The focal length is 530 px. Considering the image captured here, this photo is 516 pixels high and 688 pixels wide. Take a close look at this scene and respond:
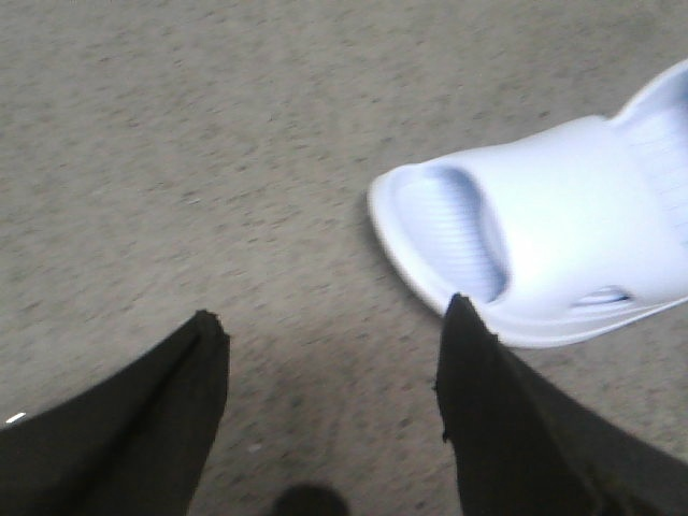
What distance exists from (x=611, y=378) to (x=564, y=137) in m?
0.118

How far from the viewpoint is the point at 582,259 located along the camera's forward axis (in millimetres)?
228

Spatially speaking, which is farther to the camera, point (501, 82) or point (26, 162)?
point (501, 82)

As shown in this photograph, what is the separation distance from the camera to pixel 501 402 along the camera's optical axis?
9.1 centimetres

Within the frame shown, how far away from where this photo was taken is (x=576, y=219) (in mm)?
229

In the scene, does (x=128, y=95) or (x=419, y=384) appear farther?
(x=128, y=95)

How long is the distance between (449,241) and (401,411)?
8.0 cm

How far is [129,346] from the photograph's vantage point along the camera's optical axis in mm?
225

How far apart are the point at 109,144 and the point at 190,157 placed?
41mm

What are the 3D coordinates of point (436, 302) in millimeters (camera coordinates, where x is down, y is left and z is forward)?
(30, -41, 234)

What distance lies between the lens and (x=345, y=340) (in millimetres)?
242

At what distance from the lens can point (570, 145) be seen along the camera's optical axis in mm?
243

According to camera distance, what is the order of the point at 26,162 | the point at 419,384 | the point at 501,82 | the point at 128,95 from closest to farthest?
the point at 419,384, the point at 26,162, the point at 128,95, the point at 501,82

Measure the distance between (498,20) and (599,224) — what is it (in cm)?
20.7

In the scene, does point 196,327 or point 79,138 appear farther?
point 79,138

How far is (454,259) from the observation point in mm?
245

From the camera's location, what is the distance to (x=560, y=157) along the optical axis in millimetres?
240

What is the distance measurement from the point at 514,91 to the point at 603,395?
191 millimetres

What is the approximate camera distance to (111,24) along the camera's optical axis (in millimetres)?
315

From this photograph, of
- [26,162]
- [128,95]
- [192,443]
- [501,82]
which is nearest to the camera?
[192,443]

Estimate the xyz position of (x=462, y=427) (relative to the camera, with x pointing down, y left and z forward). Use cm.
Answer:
(3.9, -2.4, 10.7)

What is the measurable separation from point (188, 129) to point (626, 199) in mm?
218

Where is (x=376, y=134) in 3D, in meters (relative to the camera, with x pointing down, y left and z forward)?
(-0.057, -0.018, 0.306)
